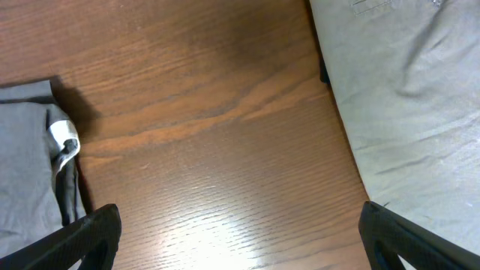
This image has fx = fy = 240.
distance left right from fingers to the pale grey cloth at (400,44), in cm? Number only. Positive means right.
+15.3
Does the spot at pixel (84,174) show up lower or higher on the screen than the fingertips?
higher
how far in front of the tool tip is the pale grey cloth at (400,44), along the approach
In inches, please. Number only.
6.7
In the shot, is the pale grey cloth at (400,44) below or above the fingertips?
above
